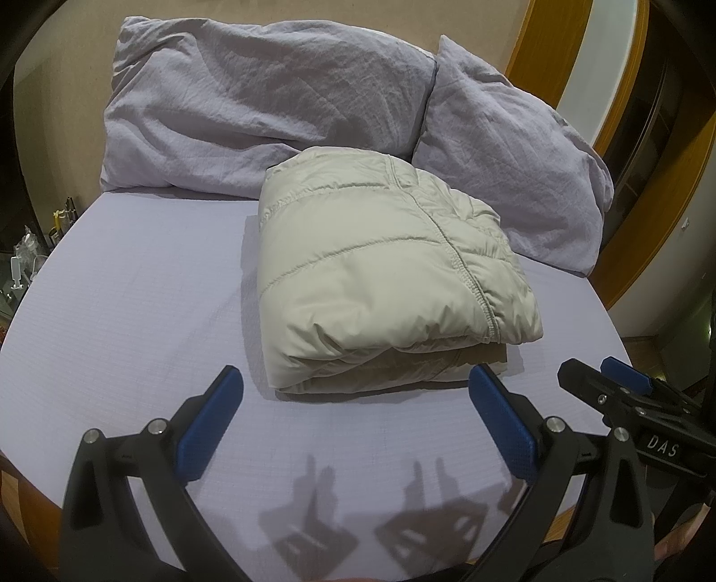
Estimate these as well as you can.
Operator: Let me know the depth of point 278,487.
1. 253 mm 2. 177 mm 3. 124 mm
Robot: 2. 177 mm
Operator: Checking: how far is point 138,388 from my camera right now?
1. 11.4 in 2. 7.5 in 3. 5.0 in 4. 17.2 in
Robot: 2. 7.5 in
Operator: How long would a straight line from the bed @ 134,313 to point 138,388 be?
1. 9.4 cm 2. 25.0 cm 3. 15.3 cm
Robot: 1. 9.4 cm
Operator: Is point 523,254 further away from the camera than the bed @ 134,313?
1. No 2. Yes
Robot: 2. Yes
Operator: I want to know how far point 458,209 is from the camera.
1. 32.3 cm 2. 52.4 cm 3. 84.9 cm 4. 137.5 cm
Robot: 1. 32.3 cm
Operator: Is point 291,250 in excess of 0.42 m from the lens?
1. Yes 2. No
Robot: 2. No
